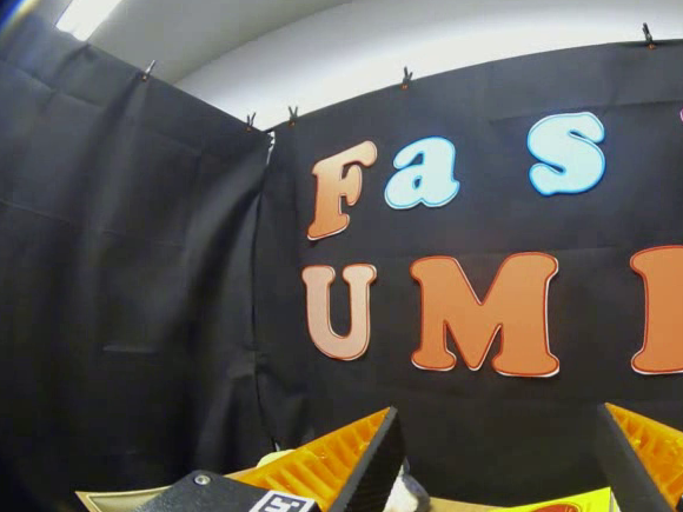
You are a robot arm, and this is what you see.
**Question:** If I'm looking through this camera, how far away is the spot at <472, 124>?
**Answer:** I'd say 0.964 m.

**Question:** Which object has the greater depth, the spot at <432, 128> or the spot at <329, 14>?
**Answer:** Probably the spot at <329, 14>.

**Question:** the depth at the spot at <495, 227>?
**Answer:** Roughly 0.844 m from the viewpoint.

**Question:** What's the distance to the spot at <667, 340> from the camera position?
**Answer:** Approximately 0.531 m.

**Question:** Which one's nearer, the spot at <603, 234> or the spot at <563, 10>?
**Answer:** The spot at <603, 234>, by the look of it.

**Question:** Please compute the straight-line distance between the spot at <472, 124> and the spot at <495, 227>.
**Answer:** Around 0.365 m.

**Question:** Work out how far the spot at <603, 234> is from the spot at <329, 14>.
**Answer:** approx 2.078 m

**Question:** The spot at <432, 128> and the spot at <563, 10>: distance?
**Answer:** approx 0.773 m

